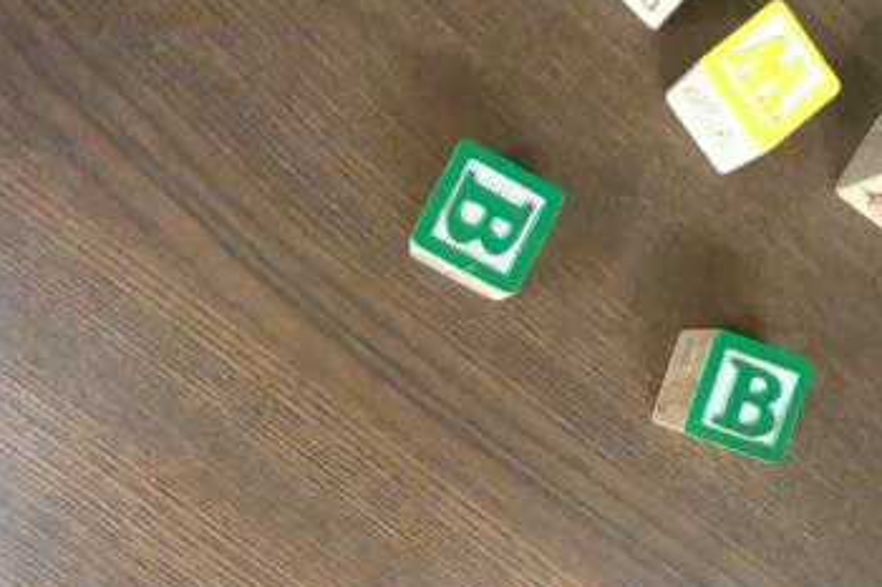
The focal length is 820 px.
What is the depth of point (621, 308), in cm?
24.4
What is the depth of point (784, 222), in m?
0.251
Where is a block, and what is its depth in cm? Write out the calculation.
Position in the image: (759, 84)
Endpoints: (695, 137), (813, 42)
Apparent size = sqrt((813 - 695)**2 + (137 - 42)**2) = 151 px
True size ~ 4.0 cm
Depth = focal length * true size / apparent size = 820 * 4.0 / 151 = 21.7 cm
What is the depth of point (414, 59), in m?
0.229
